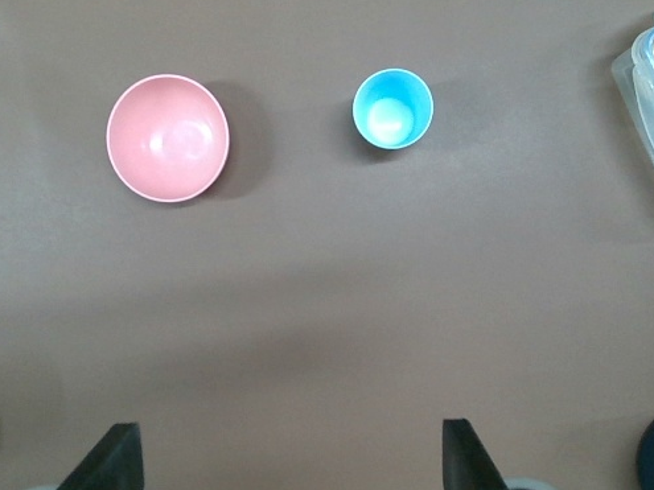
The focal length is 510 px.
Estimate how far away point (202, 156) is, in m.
0.579
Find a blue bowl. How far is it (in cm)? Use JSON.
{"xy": [394, 101], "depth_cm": 55.6}
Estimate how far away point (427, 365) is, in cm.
58.5
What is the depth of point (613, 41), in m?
0.539
